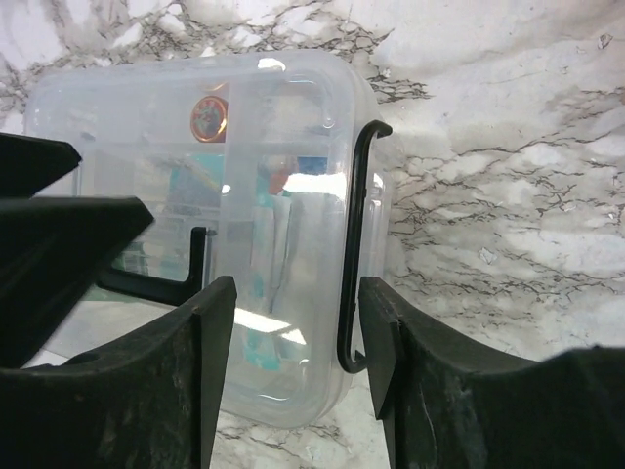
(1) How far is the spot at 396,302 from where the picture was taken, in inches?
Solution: 4.4 inches.
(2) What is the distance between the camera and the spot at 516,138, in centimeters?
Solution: 24.6 centimeters.
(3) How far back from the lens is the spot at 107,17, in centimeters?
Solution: 39.0 centimeters.
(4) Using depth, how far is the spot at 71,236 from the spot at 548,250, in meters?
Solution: 0.257 meters.
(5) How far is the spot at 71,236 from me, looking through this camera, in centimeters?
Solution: 13.8 centimeters.
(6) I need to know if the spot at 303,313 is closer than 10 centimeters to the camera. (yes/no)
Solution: No.
